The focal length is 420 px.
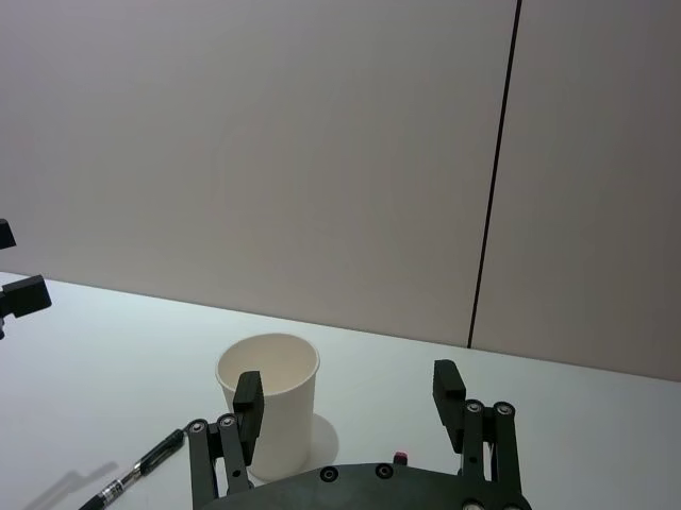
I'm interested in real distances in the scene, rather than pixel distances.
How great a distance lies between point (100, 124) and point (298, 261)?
0.341 meters

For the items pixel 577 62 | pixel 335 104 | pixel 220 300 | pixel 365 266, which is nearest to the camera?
pixel 577 62

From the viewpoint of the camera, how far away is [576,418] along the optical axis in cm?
45.1

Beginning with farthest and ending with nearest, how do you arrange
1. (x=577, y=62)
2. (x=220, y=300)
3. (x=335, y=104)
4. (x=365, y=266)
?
(x=220, y=300)
(x=365, y=266)
(x=335, y=104)
(x=577, y=62)

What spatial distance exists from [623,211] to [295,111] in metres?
0.381

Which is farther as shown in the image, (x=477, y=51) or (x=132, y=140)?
(x=132, y=140)

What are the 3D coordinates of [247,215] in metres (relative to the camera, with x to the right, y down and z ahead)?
(-0.125, -0.055, 0.577)

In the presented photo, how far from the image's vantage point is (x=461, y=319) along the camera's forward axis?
0.546 meters

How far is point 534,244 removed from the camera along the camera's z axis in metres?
0.482

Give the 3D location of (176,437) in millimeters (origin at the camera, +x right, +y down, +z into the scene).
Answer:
(-161, 182, 414)

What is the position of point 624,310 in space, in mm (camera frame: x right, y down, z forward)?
(333, 65, 483)

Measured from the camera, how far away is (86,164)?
0.621 meters

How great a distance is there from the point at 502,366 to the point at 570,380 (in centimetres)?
7.8

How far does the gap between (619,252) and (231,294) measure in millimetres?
511

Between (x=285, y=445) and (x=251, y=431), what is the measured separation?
0.244 m

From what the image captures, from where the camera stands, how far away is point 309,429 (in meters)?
0.381

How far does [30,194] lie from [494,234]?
71.5 cm

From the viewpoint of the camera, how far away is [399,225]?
0.521 m

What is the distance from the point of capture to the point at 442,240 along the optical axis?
0.512 meters

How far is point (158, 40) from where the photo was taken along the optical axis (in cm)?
51.6

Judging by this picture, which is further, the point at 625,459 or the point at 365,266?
the point at 365,266

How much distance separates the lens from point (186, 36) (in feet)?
1.651

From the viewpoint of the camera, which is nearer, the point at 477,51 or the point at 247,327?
the point at 477,51
